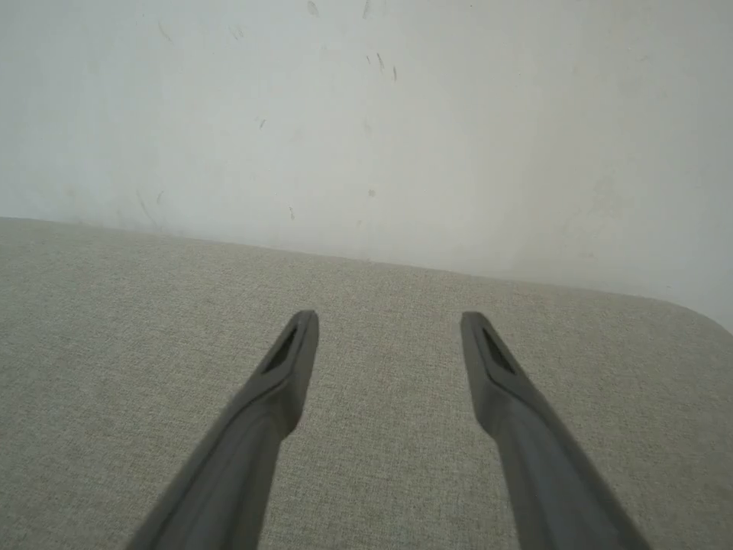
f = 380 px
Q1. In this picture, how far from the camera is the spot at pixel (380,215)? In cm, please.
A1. 54.2 centimeters

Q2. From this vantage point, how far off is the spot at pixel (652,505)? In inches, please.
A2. 7.8 inches

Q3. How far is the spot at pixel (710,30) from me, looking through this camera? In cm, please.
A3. 33.7 centimeters

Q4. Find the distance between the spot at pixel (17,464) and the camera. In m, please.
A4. 0.218 meters

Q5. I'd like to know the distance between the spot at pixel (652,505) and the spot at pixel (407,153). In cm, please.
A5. 41.9 centimeters

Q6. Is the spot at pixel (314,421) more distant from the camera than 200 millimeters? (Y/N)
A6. Y

